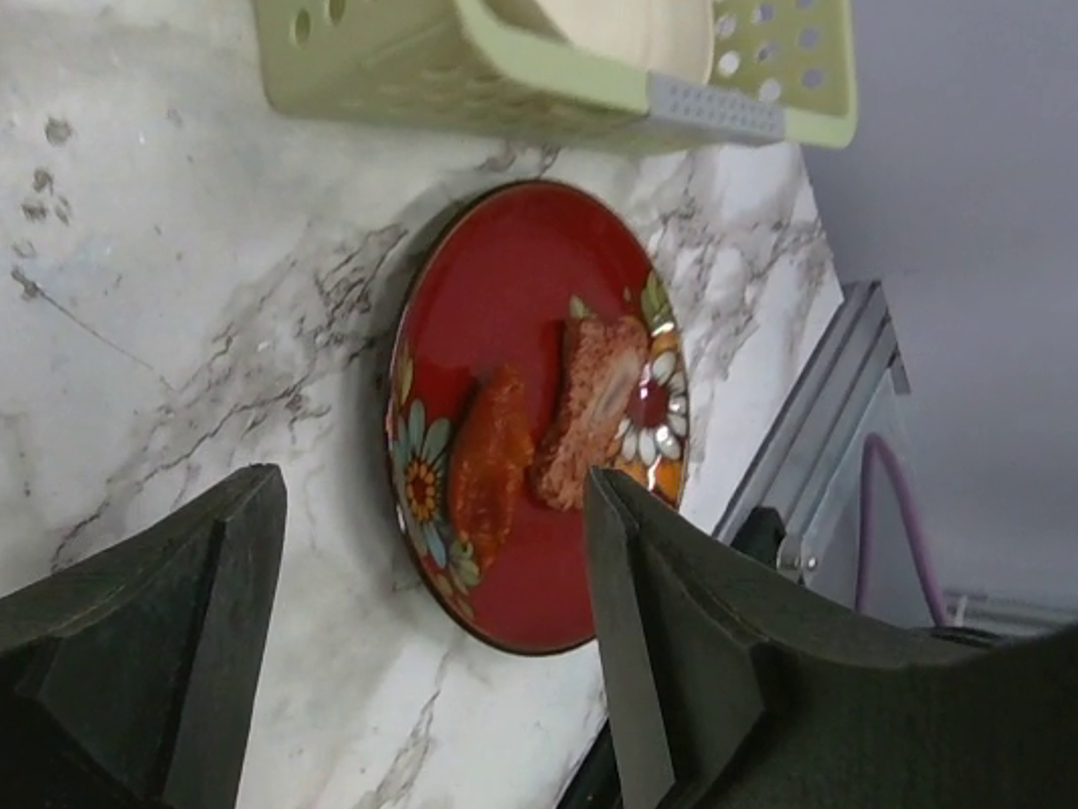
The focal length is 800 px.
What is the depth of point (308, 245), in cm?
22.3
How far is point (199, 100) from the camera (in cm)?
20.1
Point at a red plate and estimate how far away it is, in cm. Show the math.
Location: (539, 253)
Edge pixels: (536, 183), (536, 654)
Size in the image = 654 - 183 = 471 px
True size ≈ 15.5 cm
Distance = focal length * true size / size in the image = 800 * 15.5 / 471 = 26.3 cm
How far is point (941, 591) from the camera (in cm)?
62.9
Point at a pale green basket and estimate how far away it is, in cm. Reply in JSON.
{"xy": [377, 27], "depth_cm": 17.0}
